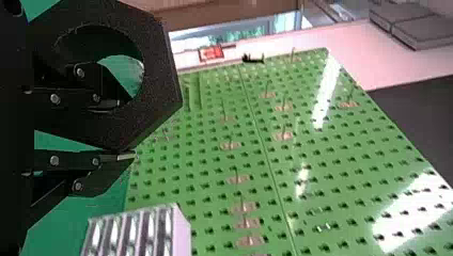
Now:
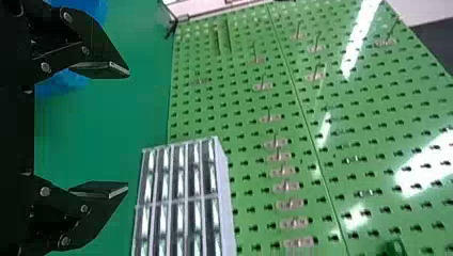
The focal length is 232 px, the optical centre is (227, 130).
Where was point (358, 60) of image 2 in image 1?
[323, 120]
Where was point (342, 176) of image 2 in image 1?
[314, 247]
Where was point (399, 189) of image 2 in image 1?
out of view
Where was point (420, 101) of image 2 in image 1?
[384, 163]
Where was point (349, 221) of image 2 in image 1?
out of view
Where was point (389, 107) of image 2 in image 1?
[355, 168]
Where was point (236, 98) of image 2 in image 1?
[203, 157]
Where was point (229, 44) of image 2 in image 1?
[199, 101]
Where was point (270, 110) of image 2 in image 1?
[239, 170]
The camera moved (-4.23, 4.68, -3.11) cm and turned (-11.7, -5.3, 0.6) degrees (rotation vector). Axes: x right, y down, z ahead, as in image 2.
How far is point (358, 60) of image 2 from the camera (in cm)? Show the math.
Same point in image 1: (323, 120)
Lens distortion: small
With the camera's turn undone = (323, 120) rotated by (11.7, 5.3, -0.6) degrees = (352, 69)
Shift in y = 69 - 60 = 9 px, too small to triangulate
Depth by eye: about 87.0 cm
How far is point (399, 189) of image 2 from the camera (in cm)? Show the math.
Same point in image 1: out of view, so can't triangulate
Depth by eye: about 62.3 cm
